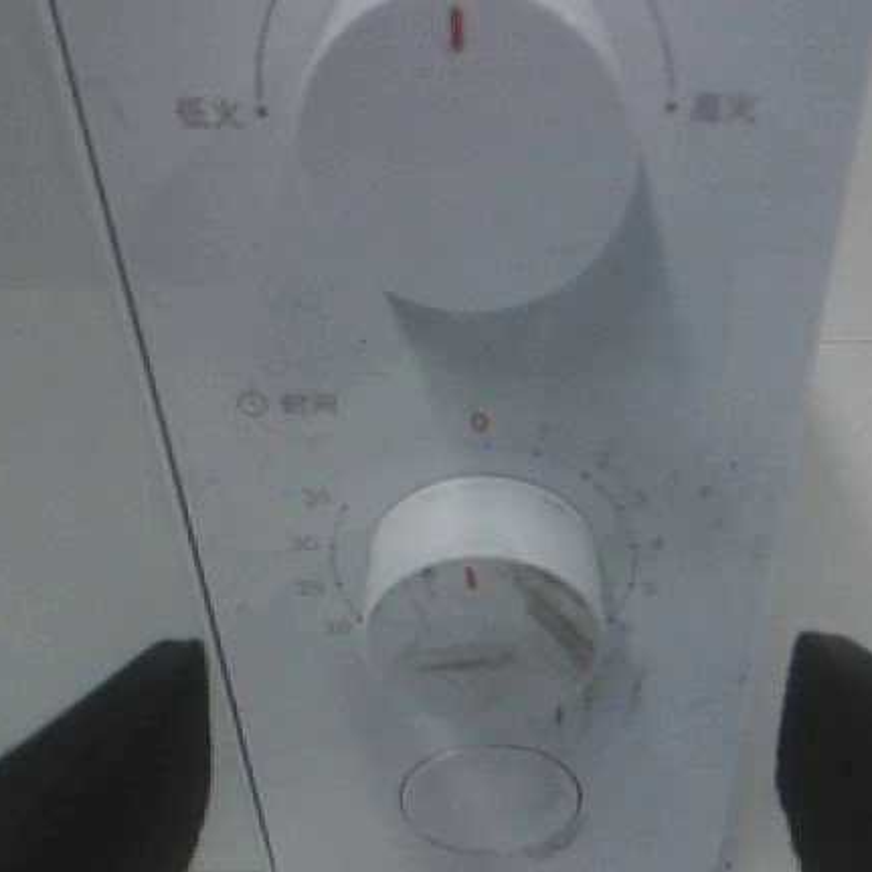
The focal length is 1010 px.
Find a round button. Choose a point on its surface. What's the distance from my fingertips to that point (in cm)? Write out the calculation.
Where the fingertips would meet: pixel (497, 709), depth ~ 12.0 cm
Round button: pixel (470, 156), depth ~ 10.6 cm
Forward = object depth - fingertip depth = 10.6 - 12.0 = -1.4 cm
Right of the fingertips ~ -0.3 cm
Down from the fingertips ~ -6.2 cm
Total distance = sqrt(forward**2 + right**2 + down**2) = sqrt((-1.4)**2 + (-0.3)**2 + (-6.2)**2) = 6.4 cm
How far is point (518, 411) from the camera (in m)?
0.145
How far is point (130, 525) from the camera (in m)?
0.160
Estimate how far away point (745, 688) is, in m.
0.181
